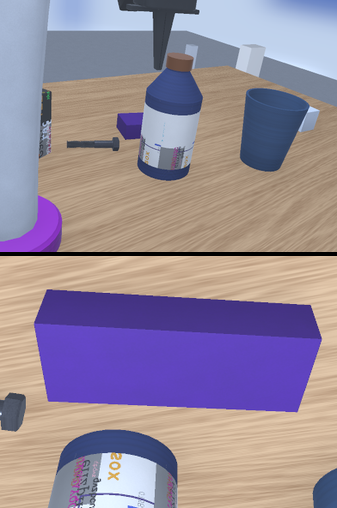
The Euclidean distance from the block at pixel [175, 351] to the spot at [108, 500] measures eight centimetres.
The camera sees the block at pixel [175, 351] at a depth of eighteen centimetres.
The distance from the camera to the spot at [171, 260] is eighteen centimetres.
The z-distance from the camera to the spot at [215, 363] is eighteen centimetres.
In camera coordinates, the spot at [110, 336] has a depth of eighteen centimetres.
